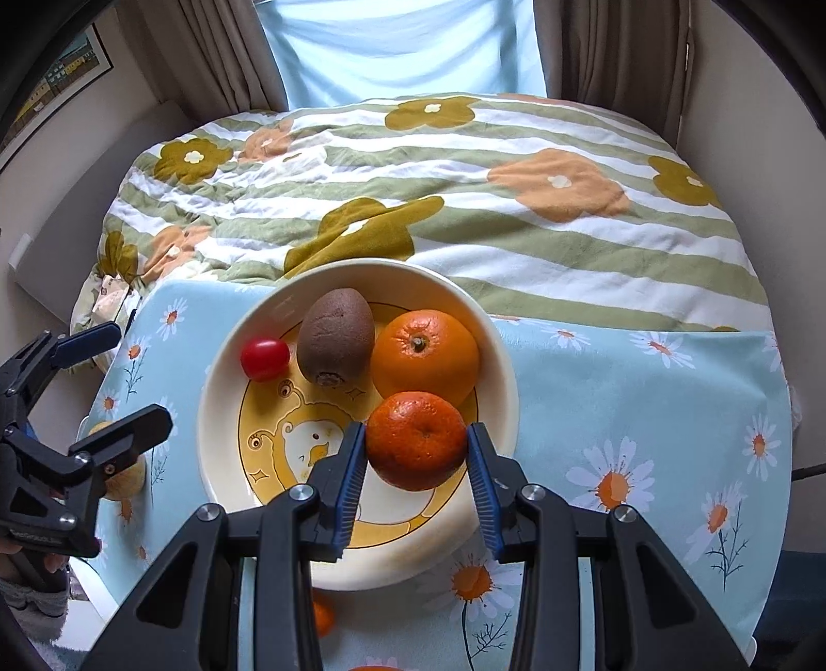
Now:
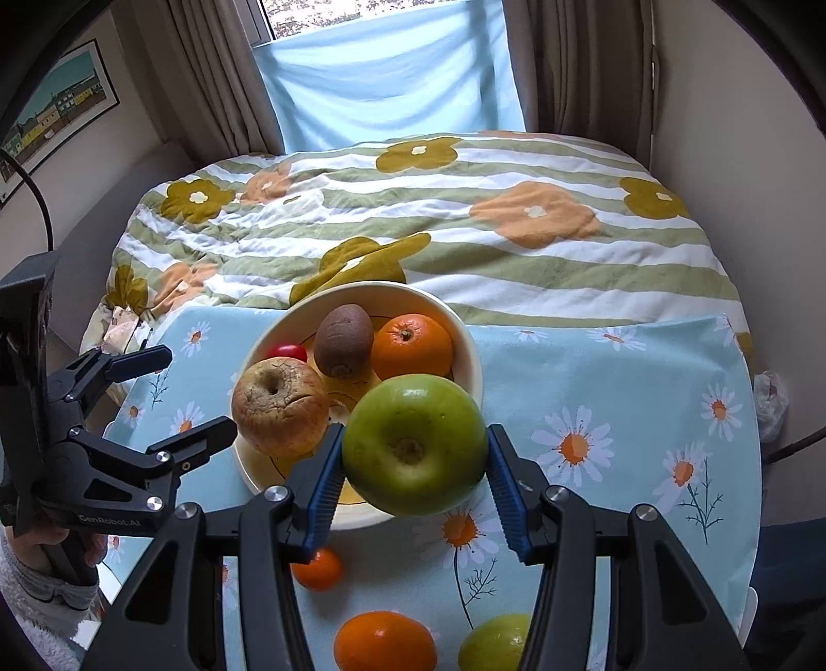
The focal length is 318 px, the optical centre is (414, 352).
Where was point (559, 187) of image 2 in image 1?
[586, 158]
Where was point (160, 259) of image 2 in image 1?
[152, 223]
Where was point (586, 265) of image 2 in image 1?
[614, 246]
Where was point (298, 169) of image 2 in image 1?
[301, 125]
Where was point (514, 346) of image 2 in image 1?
[553, 353]
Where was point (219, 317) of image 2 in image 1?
[197, 294]
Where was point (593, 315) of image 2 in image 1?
[622, 304]
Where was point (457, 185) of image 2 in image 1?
[474, 146]
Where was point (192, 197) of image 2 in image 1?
[187, 157]
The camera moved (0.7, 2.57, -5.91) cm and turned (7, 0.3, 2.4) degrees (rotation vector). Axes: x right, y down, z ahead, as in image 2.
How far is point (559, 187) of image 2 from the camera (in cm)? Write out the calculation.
In image 1: (586, 158)
Lens distortion: too large to triangulate
Estimated depth ≈ 65.0 cm
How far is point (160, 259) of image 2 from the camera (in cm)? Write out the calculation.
In image 1: (152, 223)
Lens distortion: too large to triangulate
Estimated depth ≈ 78.0 cm
